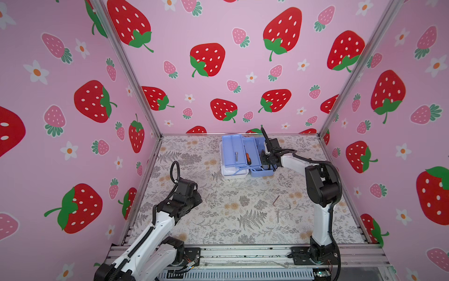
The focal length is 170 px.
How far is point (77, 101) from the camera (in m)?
0.615
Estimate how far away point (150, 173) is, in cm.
106.4
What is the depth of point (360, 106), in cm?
91.0
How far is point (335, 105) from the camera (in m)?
1.076
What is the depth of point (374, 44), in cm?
79.6
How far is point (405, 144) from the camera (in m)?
0.665
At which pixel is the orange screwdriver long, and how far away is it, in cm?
(248, 157), 100.0 cm
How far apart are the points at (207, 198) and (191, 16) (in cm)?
87.1
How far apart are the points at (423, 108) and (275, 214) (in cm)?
71.0
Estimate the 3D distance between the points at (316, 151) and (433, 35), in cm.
70.5
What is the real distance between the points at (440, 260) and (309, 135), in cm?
85.8
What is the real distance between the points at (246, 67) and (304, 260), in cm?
97.3
